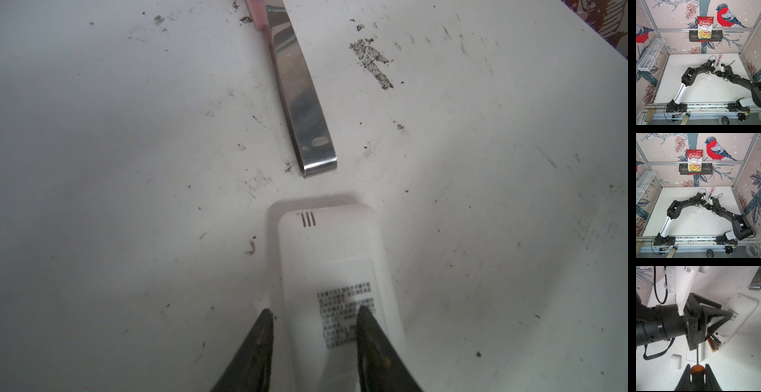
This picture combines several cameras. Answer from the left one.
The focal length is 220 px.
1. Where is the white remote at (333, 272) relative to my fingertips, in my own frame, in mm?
10 millimeters right, 11 millimeters up and 14 millimeters forward
